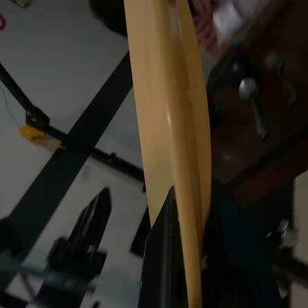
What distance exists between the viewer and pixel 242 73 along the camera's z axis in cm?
45.0

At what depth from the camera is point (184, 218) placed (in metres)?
0.065

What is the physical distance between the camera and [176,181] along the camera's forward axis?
6.4cm

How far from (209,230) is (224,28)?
0.593 m

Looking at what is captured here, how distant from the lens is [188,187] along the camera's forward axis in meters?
0.064

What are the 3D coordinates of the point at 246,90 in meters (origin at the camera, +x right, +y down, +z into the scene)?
(0.160, -0.109, 0.437)

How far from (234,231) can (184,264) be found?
1.6 cm

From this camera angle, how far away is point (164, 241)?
0.229 ft

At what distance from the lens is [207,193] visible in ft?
0.256

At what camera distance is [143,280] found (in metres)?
0.065

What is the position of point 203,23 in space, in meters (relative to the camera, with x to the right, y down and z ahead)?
(0.119, -0.313, 0.609)

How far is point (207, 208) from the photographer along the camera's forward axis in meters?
0.076

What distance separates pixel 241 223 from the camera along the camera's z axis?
0.073 m

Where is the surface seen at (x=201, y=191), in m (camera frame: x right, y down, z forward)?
(0.013, 0.010, 0.072)
